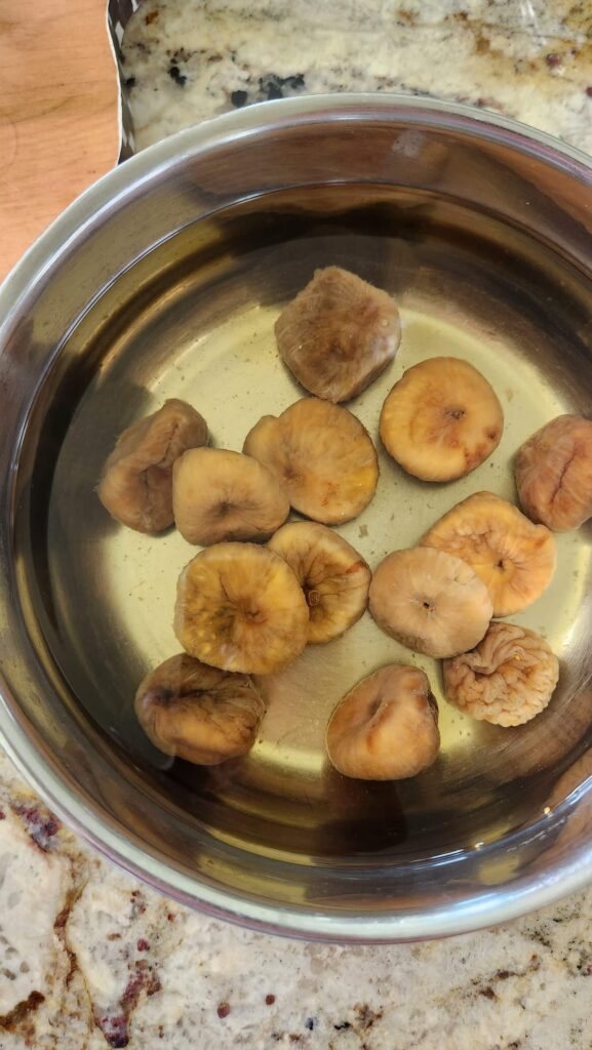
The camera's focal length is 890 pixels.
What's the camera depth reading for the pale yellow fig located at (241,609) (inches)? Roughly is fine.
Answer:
From the lens, the pale yellow fig located at (241,609) is about 10 inches away.
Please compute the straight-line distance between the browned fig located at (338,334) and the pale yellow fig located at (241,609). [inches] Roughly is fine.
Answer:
The actual distance between the browned fig located at (338,334) and the pale yellow fig located at (241,609) is close to 4 inches.
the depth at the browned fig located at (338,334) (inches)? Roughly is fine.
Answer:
Seen from the camera, the browned fig located at (338,334) lies at a depth of 11 inches.
